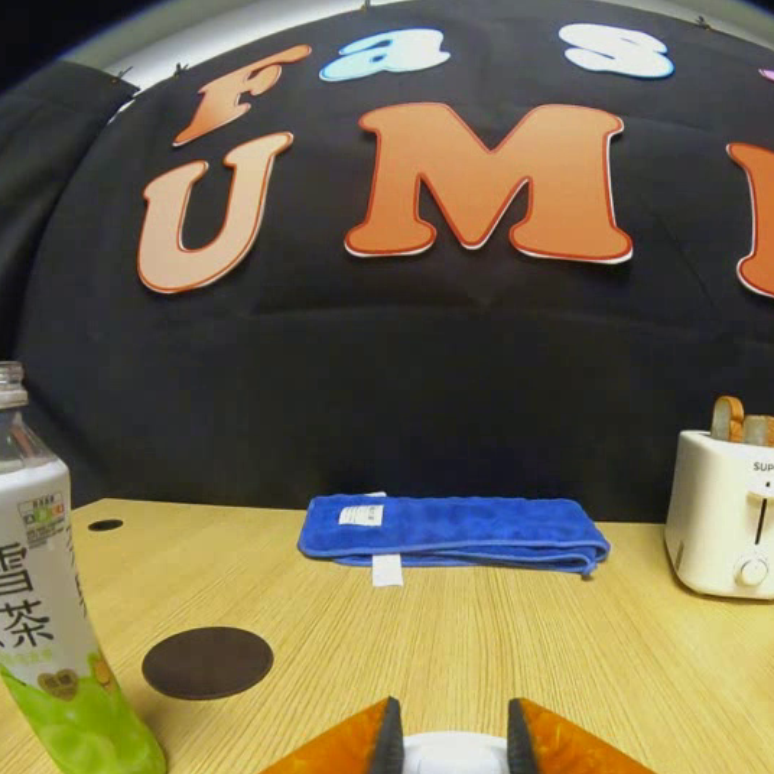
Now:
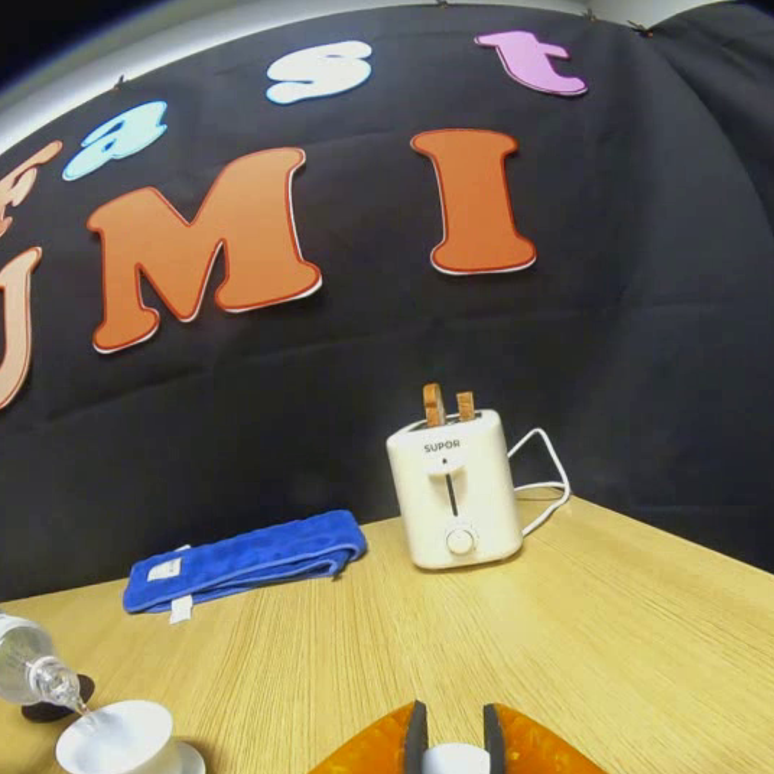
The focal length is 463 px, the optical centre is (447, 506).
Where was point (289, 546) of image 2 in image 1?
[525, 527]
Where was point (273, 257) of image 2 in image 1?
[583, 213]
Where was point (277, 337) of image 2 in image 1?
[565, 296]
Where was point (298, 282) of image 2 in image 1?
[607, 246]
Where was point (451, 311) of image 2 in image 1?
[740, 326]
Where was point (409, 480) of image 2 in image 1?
[722, 493]
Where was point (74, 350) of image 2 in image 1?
[314, 245]
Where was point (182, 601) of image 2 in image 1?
[387, 559]
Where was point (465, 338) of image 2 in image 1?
[748, 358]
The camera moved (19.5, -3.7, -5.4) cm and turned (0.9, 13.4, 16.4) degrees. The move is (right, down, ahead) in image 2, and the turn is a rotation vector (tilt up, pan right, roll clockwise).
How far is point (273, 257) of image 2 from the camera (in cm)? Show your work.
In image 1: (583, 213)
Lens distortion: too large to triangulate
Depth by eye ≈ 57.7 cm
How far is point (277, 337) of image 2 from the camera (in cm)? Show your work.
In image 1: (565, 296)
Lens distortion: too large to triangulate
Depth by eye ≈ 62.4 cm
